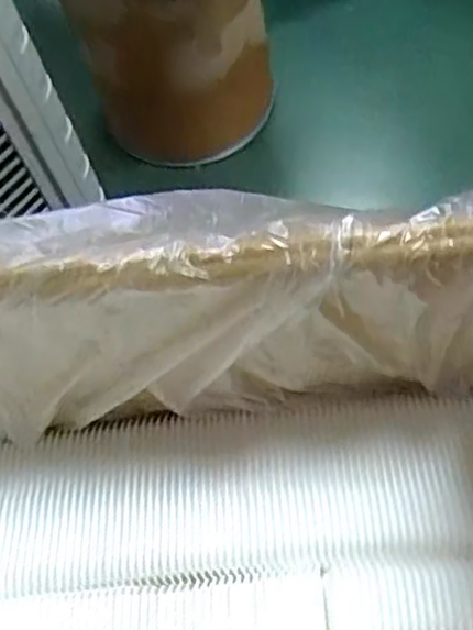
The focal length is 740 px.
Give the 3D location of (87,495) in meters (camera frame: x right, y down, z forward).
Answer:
(-0.100, 0.122, 0.515)

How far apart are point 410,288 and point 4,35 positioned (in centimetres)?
51.7

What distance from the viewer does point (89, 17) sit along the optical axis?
1.427 metres

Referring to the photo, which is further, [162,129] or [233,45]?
[162,129]

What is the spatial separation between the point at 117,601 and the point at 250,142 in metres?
1.352

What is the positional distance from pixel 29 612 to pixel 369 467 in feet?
0.785

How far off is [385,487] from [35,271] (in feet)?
0.880

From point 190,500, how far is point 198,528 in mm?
19

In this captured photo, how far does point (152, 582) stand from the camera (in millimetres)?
492

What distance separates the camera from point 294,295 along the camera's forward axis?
1.139 ft

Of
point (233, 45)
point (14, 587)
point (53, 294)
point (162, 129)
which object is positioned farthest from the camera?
point (162, 129)

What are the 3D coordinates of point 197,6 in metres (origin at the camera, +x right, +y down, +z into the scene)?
(-0.072, -0.572, 1.351)

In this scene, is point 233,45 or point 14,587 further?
point 233,45

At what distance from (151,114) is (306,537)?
1308 millimetres

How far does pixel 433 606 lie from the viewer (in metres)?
0.451

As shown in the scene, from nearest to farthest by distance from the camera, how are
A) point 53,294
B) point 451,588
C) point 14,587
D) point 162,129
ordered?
point 53,294
point 451,588
point 14,587
point 162,129

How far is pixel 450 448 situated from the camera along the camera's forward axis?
1.597 ft

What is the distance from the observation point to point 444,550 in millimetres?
464

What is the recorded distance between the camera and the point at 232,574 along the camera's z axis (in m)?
0.483

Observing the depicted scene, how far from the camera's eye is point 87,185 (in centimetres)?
90.6

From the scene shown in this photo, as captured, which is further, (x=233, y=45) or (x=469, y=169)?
(x=469, y=169)

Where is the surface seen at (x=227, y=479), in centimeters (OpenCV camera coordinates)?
(-0.6, 11.1, 50.3)

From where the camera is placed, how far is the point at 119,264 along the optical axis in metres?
0.349
